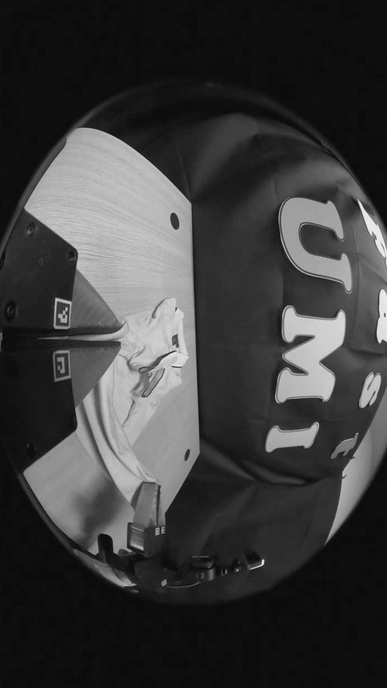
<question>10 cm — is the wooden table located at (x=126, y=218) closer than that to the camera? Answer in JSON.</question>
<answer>{"result": false}</answer>
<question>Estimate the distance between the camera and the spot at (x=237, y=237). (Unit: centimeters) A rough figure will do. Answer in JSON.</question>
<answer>{"result_cm": 45}</answer>
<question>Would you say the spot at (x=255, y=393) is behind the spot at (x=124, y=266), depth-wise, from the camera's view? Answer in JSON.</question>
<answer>{"result": true}</answer>
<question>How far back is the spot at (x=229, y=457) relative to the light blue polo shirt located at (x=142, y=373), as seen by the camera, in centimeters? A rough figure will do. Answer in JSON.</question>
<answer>{"result_cm": 36}</answer>
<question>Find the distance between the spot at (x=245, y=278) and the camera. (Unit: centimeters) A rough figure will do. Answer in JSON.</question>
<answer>{"result_cm": 48}</answer>
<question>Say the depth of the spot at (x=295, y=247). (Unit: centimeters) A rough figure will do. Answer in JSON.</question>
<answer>{"result_cm": 38}</answer>
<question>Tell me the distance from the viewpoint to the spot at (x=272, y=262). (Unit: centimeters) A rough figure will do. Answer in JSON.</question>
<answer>{"result_cm": 43}</answer>
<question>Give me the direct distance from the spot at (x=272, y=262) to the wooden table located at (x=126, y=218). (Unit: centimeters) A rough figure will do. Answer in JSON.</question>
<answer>{"result_cm": 45}</answer>
